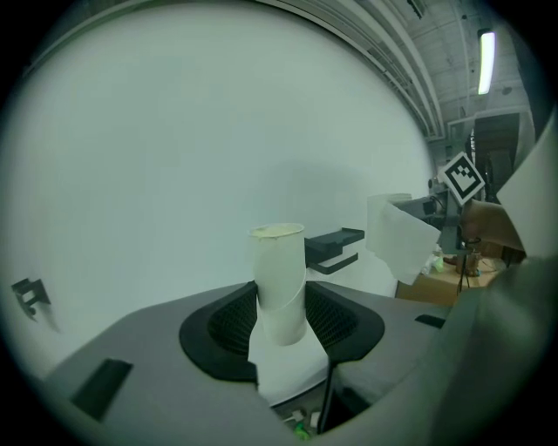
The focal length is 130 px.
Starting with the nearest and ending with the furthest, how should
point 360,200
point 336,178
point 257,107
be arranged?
point 257,107
point 336,178
point 360,200

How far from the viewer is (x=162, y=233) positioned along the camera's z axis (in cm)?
23.4

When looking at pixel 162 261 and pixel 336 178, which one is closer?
pixel 162 261

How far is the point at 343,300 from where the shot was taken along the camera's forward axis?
2.38 inches

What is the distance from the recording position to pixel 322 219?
406 millimetres

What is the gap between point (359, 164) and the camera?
0.488 meters

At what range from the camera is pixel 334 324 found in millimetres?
61

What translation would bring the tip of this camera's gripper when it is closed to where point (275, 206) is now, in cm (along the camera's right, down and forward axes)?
(-1.8, -9.2, 23.1)

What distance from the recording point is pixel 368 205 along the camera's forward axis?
515 millimetres

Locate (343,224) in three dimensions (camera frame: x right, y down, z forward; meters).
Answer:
(0.228, 0.009, 0.448)

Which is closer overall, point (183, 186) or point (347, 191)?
point (183, 186)

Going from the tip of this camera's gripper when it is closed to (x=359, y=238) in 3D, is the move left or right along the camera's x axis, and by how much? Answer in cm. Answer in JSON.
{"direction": "right", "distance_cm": 22.0}

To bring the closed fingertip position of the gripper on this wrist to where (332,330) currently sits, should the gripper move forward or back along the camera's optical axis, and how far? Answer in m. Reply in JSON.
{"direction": "back", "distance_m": 0.049}

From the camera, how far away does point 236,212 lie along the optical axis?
30.1 centimetres

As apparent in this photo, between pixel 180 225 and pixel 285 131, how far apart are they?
1.222 ft

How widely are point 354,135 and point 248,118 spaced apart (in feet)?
1.516

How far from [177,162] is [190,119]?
0.386ft

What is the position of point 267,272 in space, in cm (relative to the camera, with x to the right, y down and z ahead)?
(-0.9, 3.4, 8.6)

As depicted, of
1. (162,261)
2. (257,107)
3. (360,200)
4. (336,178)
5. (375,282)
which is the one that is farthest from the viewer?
(375,282)

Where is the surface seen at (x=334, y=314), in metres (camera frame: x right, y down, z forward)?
(0.030, 0.051, 0.061)

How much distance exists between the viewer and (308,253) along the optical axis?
37.5 centimetres

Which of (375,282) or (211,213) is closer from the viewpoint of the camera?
(211,213)

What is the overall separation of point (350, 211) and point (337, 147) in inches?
9.68

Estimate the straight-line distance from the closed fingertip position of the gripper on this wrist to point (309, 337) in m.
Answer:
0.525

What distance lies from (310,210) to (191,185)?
32.1 cm

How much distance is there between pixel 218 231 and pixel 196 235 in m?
0.051

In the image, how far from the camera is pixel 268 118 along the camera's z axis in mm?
319
